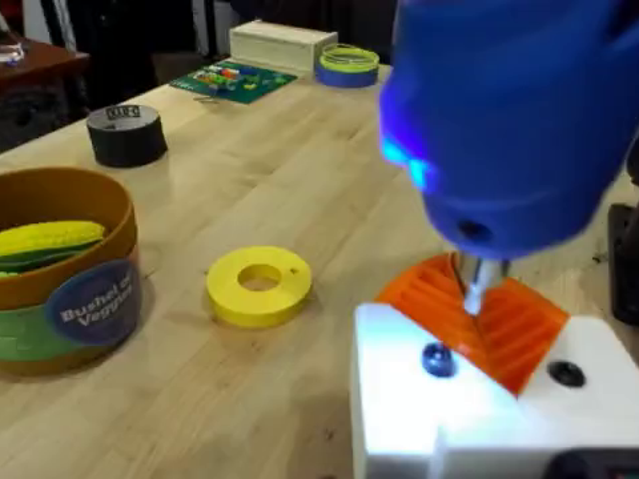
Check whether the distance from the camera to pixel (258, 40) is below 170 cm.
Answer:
yep
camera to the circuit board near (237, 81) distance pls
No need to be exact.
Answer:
Estimated at 84 cm.
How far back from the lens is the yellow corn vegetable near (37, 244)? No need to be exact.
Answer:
Estimated at 35 cm.
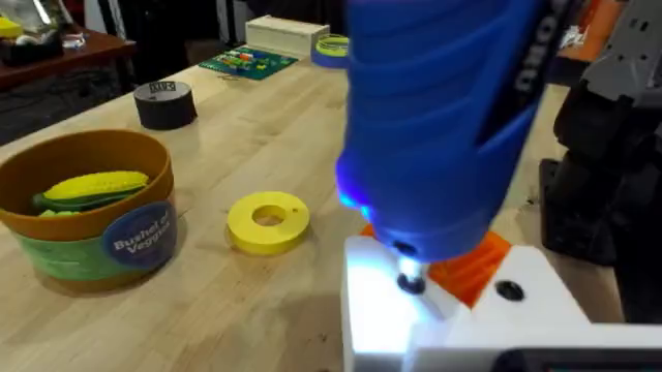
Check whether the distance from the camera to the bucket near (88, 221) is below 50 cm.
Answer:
yep
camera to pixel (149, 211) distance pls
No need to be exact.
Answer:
Estimated at 31 cm.
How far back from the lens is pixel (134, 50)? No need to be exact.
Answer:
Estimated at 131 cm.
